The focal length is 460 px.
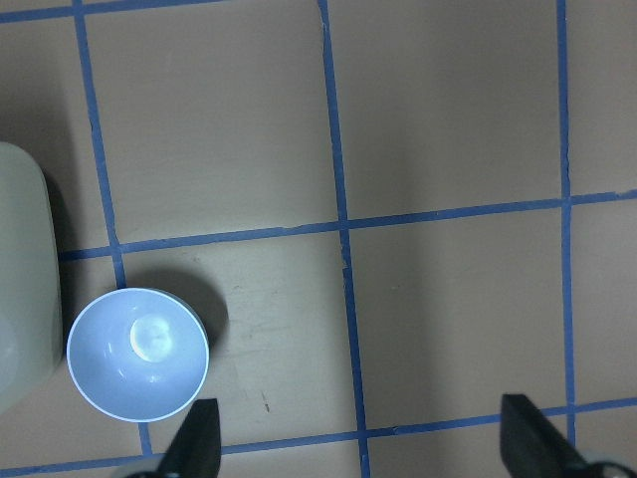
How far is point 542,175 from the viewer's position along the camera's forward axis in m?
0.493

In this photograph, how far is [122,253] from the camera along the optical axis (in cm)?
48.8

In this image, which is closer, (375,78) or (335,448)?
(375,78)

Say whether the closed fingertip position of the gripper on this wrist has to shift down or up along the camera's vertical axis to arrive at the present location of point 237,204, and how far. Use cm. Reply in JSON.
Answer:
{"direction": "up", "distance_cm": 9.4}

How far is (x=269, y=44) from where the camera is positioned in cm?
46.5

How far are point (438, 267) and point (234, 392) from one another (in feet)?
0.868

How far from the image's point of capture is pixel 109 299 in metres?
0.474

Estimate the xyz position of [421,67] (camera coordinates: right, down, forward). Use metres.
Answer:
(0.101, -0.176, 0.474)

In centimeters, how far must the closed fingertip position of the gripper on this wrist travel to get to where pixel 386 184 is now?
35.1

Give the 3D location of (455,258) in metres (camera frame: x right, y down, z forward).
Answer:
(0.144, 0.022, 0.500)

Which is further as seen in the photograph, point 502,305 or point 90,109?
point 502,305

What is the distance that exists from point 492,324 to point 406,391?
12.2 cm

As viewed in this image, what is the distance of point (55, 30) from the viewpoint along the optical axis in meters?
0.456

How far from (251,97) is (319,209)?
135mm

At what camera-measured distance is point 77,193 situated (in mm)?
477

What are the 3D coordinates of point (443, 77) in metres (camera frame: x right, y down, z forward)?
(0.125, -0.166, 0.476)

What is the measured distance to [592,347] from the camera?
52.0cm

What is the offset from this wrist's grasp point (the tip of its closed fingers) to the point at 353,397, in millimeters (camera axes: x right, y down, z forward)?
(23, 121, 356)

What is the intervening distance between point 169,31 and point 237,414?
41.3 centimetres

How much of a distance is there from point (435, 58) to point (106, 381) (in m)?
0.486

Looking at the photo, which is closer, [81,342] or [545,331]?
[81,342]

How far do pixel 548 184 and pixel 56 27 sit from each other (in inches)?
20.95

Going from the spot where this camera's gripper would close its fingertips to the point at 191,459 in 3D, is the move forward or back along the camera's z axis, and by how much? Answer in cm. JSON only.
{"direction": "back", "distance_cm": 4.5}

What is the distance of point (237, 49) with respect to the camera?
1.525 ft

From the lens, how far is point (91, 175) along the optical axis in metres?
0.475
